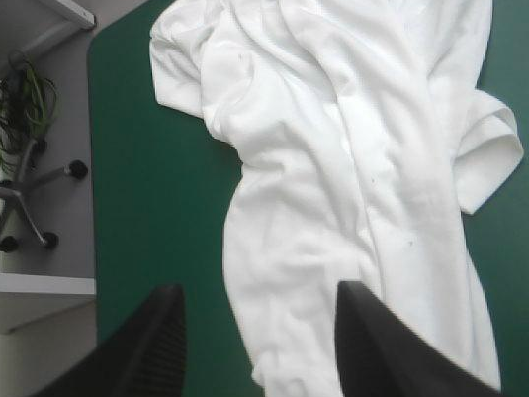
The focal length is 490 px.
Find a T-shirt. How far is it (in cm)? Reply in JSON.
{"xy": [360, 154], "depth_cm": 39.1}
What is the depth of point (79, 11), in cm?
200.8
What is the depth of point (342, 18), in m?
0.431
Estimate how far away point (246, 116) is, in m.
0.440
